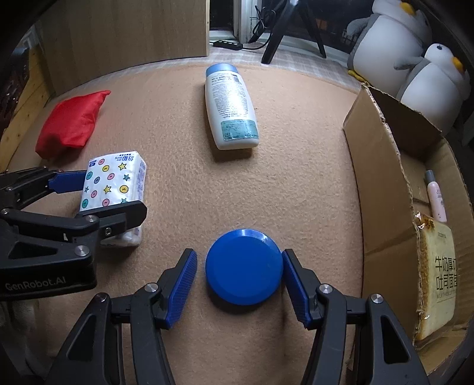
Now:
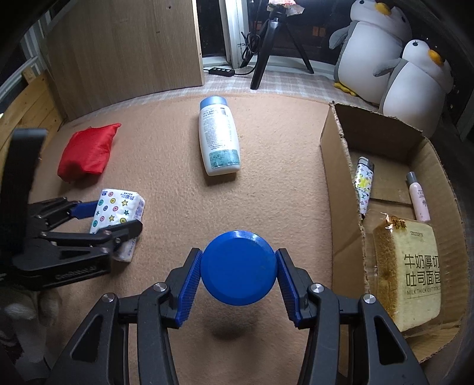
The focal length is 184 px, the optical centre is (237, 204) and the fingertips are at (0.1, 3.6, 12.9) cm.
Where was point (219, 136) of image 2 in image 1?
[232, 103]
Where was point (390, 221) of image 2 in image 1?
[422, 219]
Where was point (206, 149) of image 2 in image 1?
[216, 117]
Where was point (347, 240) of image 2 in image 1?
[392, 239]
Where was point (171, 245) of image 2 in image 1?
[168, 239]
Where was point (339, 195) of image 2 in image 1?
[374, 185]
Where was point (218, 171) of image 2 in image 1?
[232, 144]
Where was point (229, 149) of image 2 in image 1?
[245, 119]
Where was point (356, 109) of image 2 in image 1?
[386, 96]
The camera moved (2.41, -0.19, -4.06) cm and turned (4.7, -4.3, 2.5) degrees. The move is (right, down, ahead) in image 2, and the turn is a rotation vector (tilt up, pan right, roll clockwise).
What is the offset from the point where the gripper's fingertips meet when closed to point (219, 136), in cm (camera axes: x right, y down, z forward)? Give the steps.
Same point in image 1: (232, 103)
Lens distortion: large, but it has little effect on this depth
Corrected for the turn = (232, 103) rotated by (-4.7, 4.3, -2.5) degrees = (242, 122)
Shift in x = 242 - 219 = 23 px
Pixels from centre = 242 - 237 = 5 px
Depth = (focal length × move right - pixels from centre × move ahead) / shift = (184 × 2.41 - 5 × (-4.06)) / 23 = (443.44 - (-20.3)) / 23 = 463.74 / 23 = 20.2 cm
Right of the camera ≈ -2.2 cm
Down from the camera ≈ -7.9 cm
Offset = (right, down, depth) - fingertips = (-2.2, -7.9, 20.2) - (0.1, 3.6, 12.9) = (-2.3, -11.5, 7.3) cm
Between the fingers? no
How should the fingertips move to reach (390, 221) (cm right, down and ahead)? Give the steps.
Same point in image 1: (422, 219)
Lens distortion: too large to triangulate
Depth ≈ 11.9 cm
Right of the camera ≈ 13.4 cm
Down from the camera ≈ 1.4 cm
Offset = (right, down, depth) - fingertips = (13.4, 1.4, 11.9) - (0.1, 3.6, 12.9) = (13.3, -2.2, -1.0) cm
Between the fingers? no
